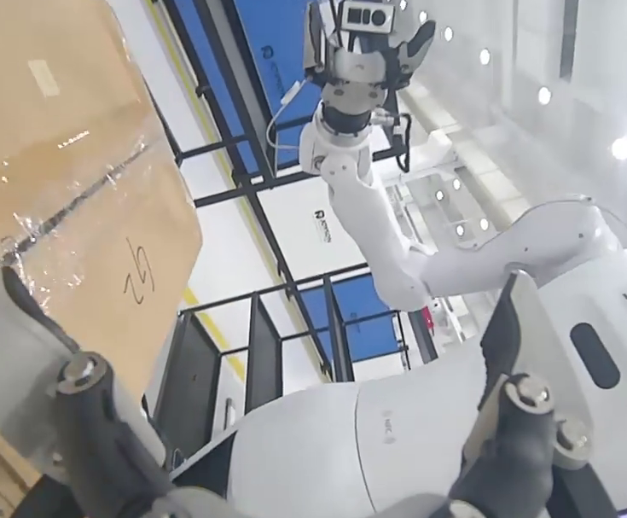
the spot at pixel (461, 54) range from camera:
5.54m.
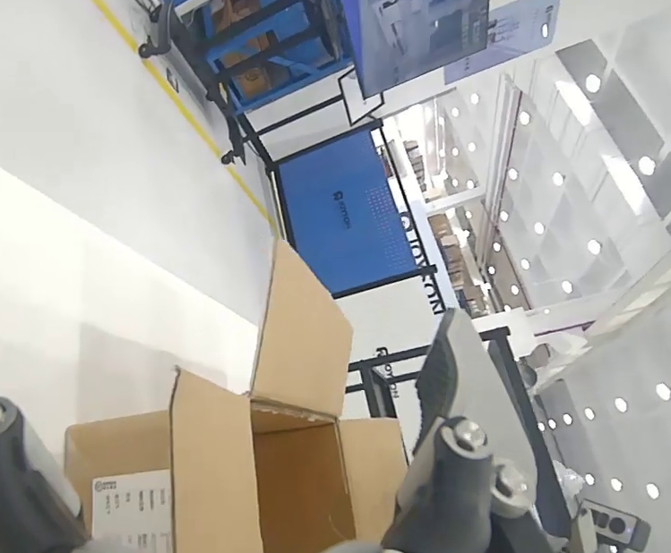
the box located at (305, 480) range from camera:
0.53m.
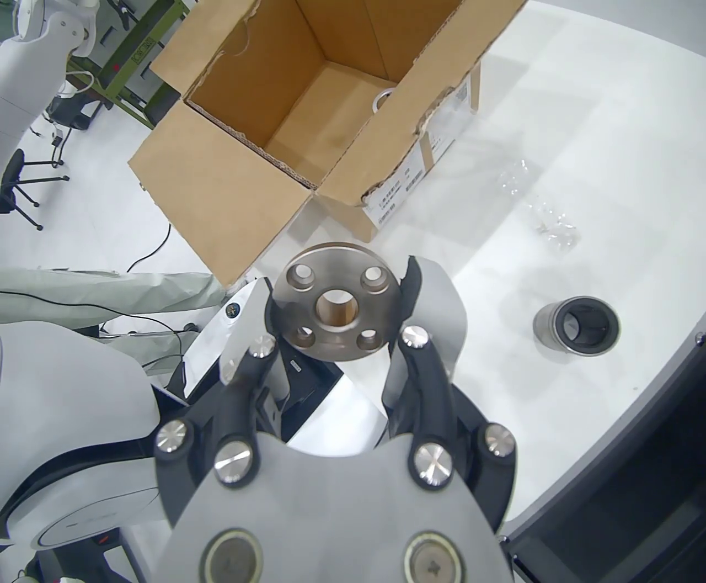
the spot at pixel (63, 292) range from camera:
0.59m.
